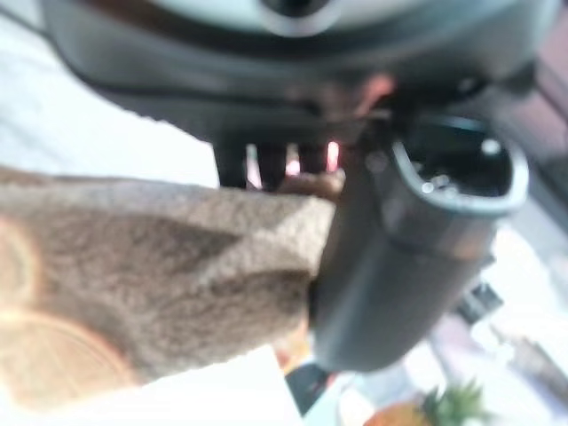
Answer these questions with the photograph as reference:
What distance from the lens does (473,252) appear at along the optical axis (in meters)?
0.05

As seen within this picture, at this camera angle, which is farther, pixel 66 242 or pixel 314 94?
pixel 66 242

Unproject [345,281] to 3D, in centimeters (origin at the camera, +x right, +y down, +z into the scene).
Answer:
(1.2, 1.4, 6.3)

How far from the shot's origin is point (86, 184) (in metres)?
0.08

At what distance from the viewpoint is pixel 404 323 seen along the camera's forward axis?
0.06m

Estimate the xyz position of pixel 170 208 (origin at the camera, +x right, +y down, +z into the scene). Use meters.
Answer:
(-0.039, -0.005, 0.082)

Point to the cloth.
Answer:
(152,284)

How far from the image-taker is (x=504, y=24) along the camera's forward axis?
0.04 meters

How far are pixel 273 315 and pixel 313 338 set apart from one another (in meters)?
0.01

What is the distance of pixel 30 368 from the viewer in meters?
0.08

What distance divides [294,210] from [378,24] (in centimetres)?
5.9

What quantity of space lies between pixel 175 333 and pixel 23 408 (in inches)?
2.02

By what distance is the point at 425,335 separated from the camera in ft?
0.22

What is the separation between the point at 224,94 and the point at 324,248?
0.142 ft

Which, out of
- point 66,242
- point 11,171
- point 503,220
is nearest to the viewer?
point 503,220

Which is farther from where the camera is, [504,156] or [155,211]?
[155,211]

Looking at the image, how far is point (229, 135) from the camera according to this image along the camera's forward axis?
0.239 ft

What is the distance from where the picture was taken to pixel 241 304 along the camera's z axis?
85 mm
